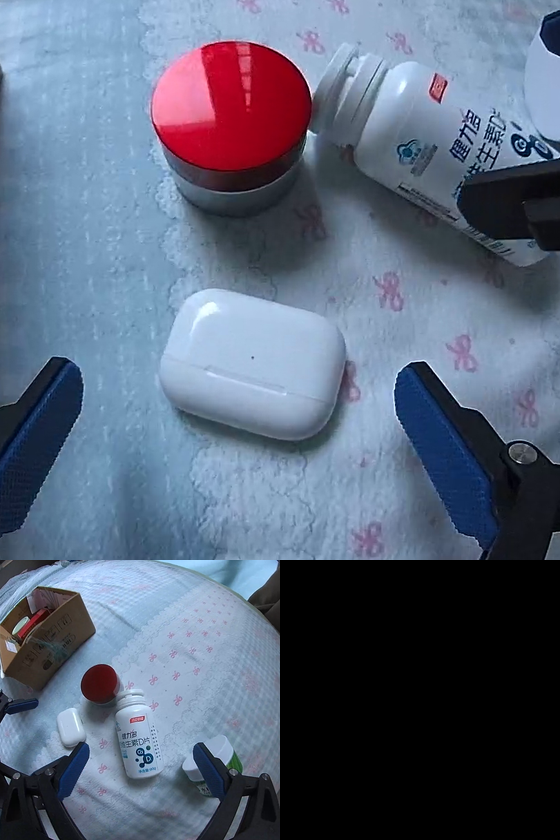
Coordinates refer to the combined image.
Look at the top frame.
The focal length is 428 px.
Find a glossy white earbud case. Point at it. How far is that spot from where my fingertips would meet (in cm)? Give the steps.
Where the fingertips would meet: at (241, 361), depth ≈ 13.1 cm
Glossy white earbud case: at (253, 364), depth ≈ 12.5 cm
Ahead = object depth − fingertip depth = 12.5 − 13.1 = -0.6 cm
Right of the fingertips ≈ 0.4 cm
Down from the fingertips ≈ 0.0 cm
Total distance = √(ahead² + right² + down²) = √((-0.6)² + 0.4² + 0.0²) = 0.7 cm
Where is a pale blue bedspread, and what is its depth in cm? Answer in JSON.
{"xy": [103, 34], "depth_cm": 18.2}
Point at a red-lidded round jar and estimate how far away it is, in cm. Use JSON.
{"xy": [231, 126], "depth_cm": 12.5}
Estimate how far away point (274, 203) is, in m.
0.16
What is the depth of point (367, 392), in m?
0.13
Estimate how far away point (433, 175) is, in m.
0.13
